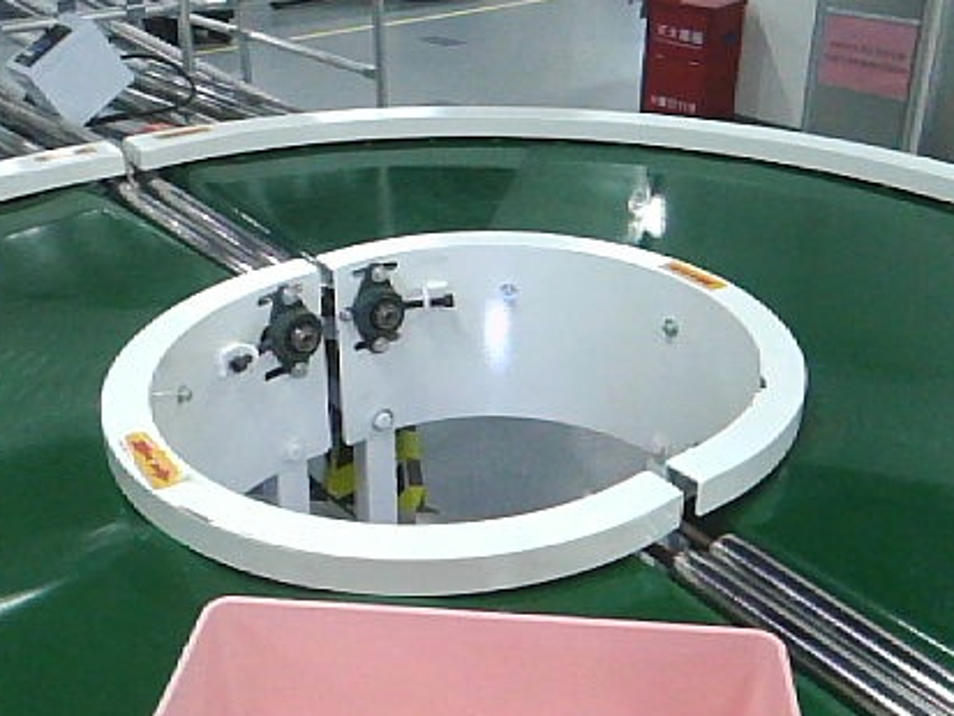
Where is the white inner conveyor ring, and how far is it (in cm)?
(396, 412), 136.1 cm
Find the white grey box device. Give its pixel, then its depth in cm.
(75, 65), 199.1 cm
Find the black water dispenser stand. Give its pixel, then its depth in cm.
(906, 26), 328.3 cm
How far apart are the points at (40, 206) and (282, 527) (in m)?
0.94
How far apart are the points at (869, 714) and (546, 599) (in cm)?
22.4
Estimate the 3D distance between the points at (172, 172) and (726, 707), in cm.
127.7
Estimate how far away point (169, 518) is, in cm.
85.1
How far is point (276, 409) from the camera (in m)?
1.24
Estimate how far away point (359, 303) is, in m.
1.27
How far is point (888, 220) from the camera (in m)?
1.56
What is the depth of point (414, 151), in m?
1.78
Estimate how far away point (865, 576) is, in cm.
83.9
